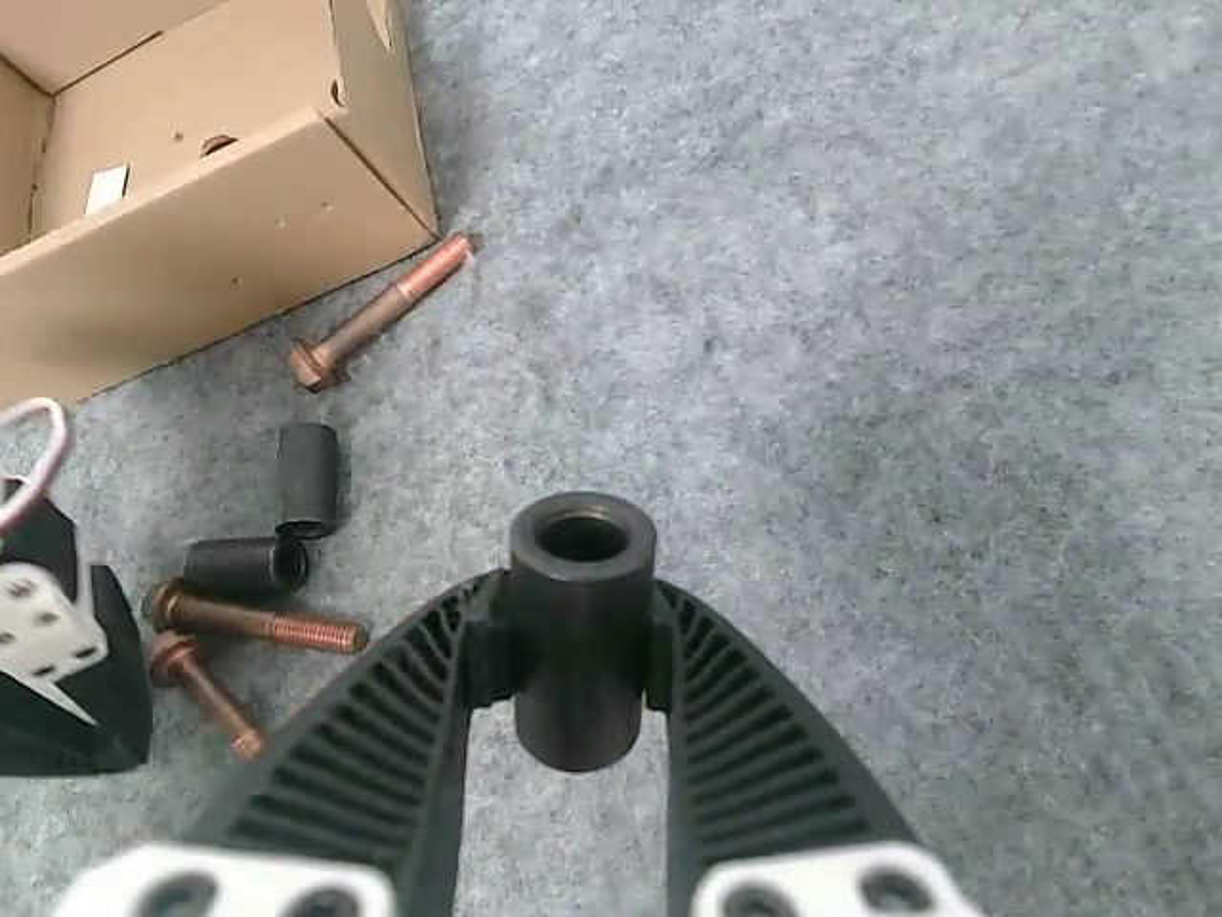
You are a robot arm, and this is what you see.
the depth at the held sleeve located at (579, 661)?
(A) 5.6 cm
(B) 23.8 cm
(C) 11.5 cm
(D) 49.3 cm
C

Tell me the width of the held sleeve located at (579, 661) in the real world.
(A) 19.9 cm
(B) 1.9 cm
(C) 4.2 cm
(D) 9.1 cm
B

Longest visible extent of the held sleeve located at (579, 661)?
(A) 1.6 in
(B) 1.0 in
A

